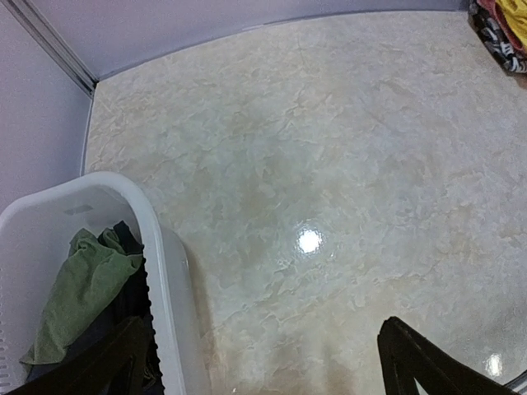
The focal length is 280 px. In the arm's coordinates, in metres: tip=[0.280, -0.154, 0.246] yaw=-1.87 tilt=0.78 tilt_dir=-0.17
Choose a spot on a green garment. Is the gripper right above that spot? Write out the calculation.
Green garment: at (82, 288)
Where the gripper would land: (287, 304)
Gap right in the image ≈ -0.191 m
Gap up in the image ≈ 0.005 m
Image right, in the arm's axes = (cos(yaw), sin(yaw)) = (cos(-1.87), sin(-1.87)) = (-0.295, -0.956)
Image up, in the arm's axes = (-sin(yaw), cos(yaw)) = (0.956, -0.295)
Move = gap right * image right + gap up * image up = -0.191 * (-0.295, -0.956) + 0.005 * (0.956, -0.295) = (0.061, 0.181) m
Goal = tip + move = (0.280, -0.154) + (0.061, 0.181) = (0.341, 0.027) m
Length of the move = sqrt(0.061^2 + 0.181^2) = 0.191 m
Lined up (within 0.02 m)? 0.191 >= 0.02, so no
